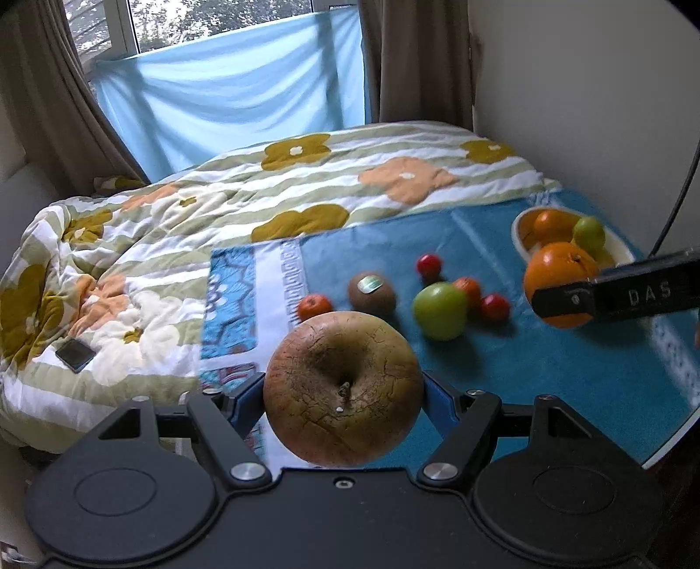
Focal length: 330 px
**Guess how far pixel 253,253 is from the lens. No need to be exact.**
Pixel 253,253 sits about 446 millimeters away.

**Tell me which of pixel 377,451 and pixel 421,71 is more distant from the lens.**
That would be pixel 421,71.

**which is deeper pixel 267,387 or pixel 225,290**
Pixel 225,290 is the farther one.

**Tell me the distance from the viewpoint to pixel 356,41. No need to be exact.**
Estimated at 1219 millimeters.

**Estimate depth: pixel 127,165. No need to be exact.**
Maybe 1258 millimeters.

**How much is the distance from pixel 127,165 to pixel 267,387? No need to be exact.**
Around 1703 millimeters.

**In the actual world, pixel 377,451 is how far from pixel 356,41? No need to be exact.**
Close to 1738 millimeters.

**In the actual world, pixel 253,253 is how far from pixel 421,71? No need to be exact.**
Straight line: 1391 millimeters.

